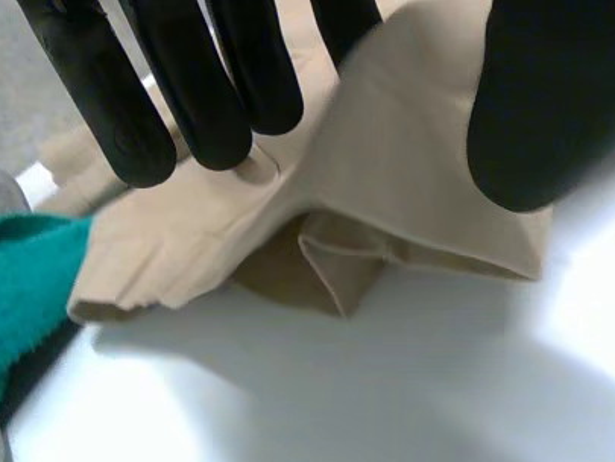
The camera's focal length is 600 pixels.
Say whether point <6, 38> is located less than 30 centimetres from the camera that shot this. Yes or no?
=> No.
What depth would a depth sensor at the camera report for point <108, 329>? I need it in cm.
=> Approximately 27.2 centimetres.
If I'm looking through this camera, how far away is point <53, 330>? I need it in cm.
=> Roughly 28.7 centimetres.
